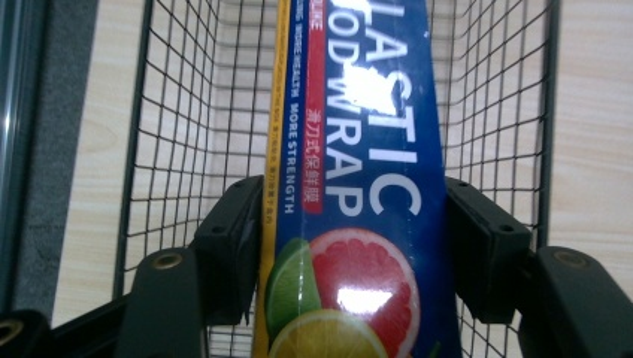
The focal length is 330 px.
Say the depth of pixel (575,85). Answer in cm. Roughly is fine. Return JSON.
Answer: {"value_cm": 19}
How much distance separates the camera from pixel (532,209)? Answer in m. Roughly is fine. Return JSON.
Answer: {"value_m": 0.19}
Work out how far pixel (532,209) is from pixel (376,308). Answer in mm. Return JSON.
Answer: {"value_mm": 170}
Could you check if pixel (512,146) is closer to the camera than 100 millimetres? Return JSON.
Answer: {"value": false}
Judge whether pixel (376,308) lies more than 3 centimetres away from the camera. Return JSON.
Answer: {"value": true}
